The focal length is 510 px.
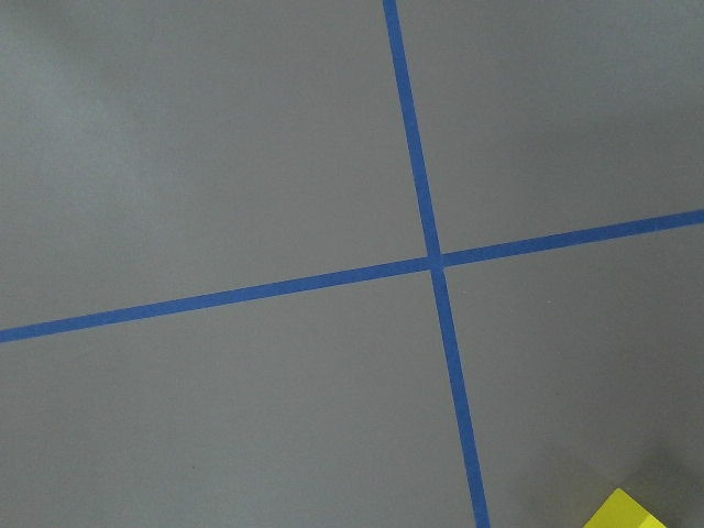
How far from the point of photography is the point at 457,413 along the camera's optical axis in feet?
1.239

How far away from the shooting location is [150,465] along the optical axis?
1.308 feet

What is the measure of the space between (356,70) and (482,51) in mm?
97

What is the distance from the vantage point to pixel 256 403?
393mm

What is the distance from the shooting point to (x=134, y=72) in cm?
41.7

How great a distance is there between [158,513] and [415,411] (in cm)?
21.5

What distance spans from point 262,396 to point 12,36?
0.370 m

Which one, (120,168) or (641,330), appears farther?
(120,168)

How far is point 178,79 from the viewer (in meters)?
0.413

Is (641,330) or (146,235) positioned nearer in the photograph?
(641,330)

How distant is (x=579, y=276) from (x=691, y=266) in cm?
7.9

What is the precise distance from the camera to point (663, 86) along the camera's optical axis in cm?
37.6

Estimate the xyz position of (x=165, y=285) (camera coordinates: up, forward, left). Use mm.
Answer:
(-15, 405, 148)

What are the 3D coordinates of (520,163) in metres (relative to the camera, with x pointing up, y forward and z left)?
(0.077, 0.383, -0.127)

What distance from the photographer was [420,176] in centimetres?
39.0

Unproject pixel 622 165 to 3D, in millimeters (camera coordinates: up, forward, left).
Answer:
(74, 376, -199)

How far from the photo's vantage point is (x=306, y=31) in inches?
15.93

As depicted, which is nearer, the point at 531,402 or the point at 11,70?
the point at 531,402

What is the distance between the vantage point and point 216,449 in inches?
15.52

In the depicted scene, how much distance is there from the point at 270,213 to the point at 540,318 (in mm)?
219

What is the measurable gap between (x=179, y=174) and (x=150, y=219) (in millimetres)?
43
